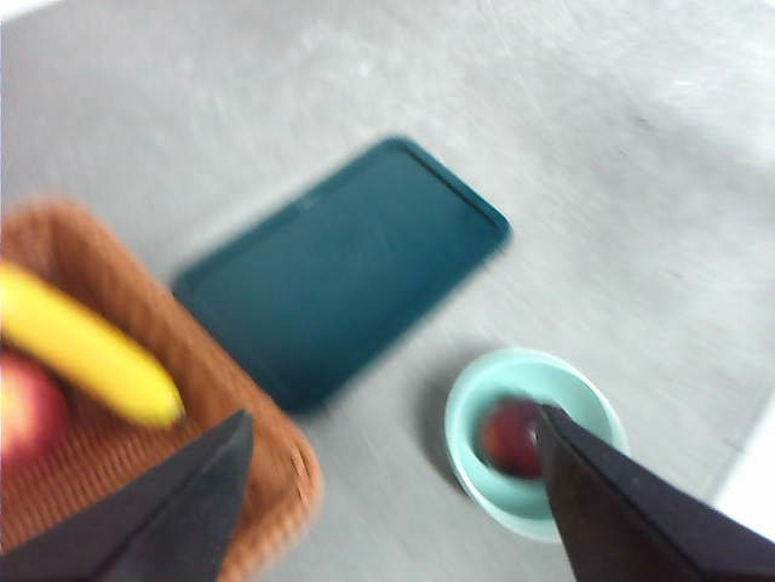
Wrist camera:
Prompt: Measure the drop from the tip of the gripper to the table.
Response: 29 centimetres

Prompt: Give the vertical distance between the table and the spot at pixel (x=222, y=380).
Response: 6 centimetres

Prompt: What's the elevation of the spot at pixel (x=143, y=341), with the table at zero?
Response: 4 centimetres

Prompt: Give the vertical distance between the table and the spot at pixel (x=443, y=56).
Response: 0 centimetres

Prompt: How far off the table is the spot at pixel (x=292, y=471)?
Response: 6 centimetres

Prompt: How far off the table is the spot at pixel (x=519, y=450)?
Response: 5 centimetres

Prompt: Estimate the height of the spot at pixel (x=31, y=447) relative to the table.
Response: 6 centimetres

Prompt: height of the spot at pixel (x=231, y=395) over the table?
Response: 6 centimetres

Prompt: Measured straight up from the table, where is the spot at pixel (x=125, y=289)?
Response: 6 centimetres

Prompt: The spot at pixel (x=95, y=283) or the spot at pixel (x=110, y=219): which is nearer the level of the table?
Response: the spot at pixel (x=110, y=219)

